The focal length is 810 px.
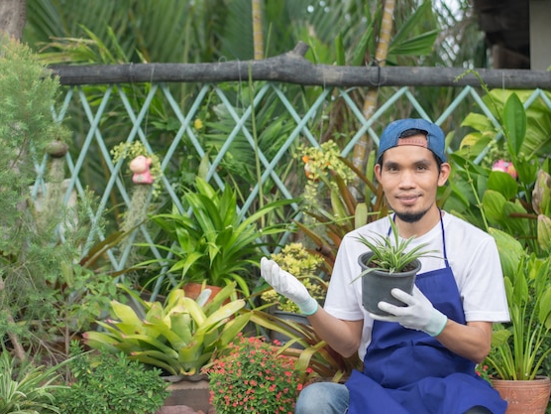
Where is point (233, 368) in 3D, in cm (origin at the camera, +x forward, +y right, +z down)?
(277, -14, 55)

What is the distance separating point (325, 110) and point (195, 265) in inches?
44.9

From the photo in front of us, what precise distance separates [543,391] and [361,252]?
2.84ft

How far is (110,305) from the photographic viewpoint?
3.55 metres

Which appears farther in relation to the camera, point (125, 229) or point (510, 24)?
point (510, 24)

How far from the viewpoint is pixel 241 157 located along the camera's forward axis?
4197 mm

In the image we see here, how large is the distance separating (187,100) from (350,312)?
138 inches

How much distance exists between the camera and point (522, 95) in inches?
160

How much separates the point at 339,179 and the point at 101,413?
151 cm

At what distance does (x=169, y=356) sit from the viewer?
10.4ft

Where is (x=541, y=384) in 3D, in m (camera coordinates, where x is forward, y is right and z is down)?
(2.79, 0.91, 0.61)

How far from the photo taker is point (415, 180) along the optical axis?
7.81 ft

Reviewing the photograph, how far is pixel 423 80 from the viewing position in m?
3.98

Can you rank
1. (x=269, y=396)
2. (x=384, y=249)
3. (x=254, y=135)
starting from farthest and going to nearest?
(x=254, y=135) > (x=269, y=396) > (x=384, y=249)

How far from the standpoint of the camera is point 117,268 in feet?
13.1

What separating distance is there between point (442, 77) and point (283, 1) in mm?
2588

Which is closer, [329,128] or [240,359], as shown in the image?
[240,359]

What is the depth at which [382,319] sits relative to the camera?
7.06 feet

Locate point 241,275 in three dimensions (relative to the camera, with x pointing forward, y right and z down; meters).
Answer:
(4.02, -0.17, 0.34)

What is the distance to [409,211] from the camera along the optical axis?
7.86ft

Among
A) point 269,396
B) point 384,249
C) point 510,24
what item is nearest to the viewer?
point 384,249

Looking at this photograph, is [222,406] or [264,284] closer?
[222,406]

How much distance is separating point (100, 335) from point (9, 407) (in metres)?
0.57
